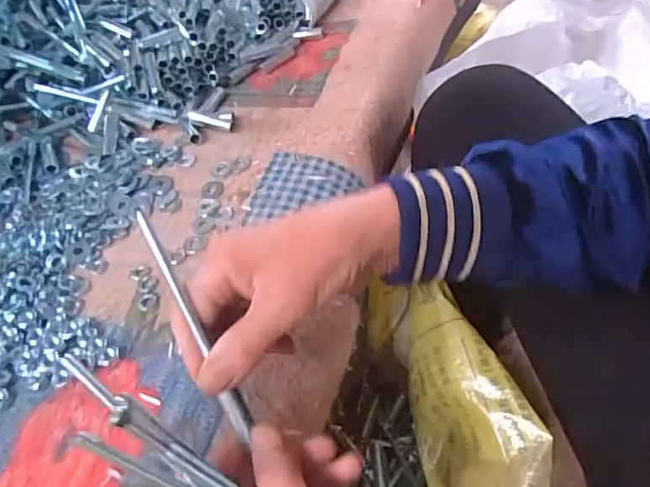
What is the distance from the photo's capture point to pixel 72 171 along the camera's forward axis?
486mm

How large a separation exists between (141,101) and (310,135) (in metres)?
0.178

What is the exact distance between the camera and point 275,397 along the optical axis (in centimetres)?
34.2

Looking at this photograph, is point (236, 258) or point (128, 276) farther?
point (128, 276)

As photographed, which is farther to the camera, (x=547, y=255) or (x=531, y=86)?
(x=531, y=86)

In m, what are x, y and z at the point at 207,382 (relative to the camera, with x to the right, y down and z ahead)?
(-0.058, 0.068, 0.265)

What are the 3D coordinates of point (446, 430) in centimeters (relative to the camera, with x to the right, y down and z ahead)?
(10.0, 15.4, 44.3)

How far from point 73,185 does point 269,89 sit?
8.26 inches

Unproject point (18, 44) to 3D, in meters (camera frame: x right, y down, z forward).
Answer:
(-0.296, -0.192, 0.524)

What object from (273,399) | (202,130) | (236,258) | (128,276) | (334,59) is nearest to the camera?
(236,258)

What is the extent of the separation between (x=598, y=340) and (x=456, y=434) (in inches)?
5.51

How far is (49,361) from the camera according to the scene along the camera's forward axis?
345 mm

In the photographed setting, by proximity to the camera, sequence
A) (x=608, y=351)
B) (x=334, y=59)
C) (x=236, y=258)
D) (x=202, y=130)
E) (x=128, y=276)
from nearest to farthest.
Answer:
(x=236, y=258) < (x=128, y=276) < (x=608, y=351) < (x=202, y=130) < (x=334, y=59)

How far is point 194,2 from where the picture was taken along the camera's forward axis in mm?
612

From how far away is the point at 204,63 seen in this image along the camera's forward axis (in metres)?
0.550

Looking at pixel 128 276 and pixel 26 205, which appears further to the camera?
pixel 26 205

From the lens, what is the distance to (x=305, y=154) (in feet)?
1.508

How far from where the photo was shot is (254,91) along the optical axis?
55.3cm

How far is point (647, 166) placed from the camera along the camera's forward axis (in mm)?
296

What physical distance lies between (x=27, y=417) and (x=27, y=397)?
0.014 meters

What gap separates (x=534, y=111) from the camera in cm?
48.8

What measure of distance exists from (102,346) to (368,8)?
0.478m

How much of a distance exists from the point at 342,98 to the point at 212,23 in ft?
0.596
